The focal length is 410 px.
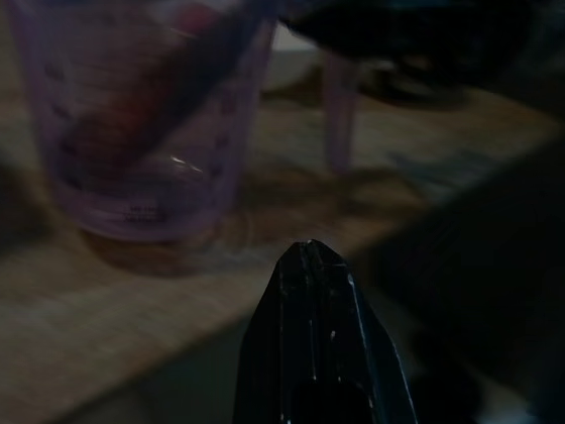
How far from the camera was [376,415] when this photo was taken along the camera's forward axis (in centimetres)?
6.1

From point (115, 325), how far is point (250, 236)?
0.077 m

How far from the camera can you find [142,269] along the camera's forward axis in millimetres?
181

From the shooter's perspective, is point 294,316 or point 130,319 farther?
point 130,319

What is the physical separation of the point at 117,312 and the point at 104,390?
0.032 metres

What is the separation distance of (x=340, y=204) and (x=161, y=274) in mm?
112

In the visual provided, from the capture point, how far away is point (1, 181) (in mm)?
203

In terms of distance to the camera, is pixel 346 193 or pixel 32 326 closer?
pixel 32 326

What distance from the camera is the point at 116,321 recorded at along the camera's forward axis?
16.0 cm

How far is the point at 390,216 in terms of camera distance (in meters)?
0.244

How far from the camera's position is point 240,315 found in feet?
0.563

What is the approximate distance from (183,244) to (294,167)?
0.334 ft

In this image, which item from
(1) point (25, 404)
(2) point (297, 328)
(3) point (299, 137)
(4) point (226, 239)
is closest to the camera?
(2) point (297, 328)

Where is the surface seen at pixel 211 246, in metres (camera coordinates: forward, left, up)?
(0.202, 0.035, -0.017)

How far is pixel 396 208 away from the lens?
0.825ft

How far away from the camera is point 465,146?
0.334 meters

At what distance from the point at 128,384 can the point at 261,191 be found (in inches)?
5.11

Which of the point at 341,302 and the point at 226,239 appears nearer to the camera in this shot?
the point at 341,302

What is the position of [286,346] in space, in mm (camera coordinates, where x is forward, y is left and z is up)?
(72, -1, -24)

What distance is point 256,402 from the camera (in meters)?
0.065

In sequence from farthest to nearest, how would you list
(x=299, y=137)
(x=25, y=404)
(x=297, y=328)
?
(x=299, y=137) > (x=25, y=404) > (x=297, y=328)

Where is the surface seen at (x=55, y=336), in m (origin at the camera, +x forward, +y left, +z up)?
(0.152, 0.086, -0.047)

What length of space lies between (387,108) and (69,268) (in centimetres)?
29.9
